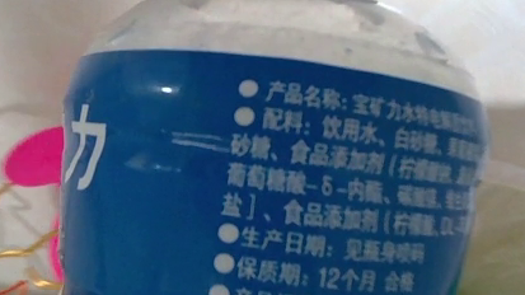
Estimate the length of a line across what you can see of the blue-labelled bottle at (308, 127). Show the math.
Actual size ≈ 5.9 cm
Edge pixels: (64, 127), (484, 127)
Size in the image = 484 − 64 = 420 px
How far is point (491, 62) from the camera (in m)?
0.342
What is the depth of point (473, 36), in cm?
33.3
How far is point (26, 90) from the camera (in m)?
0.438
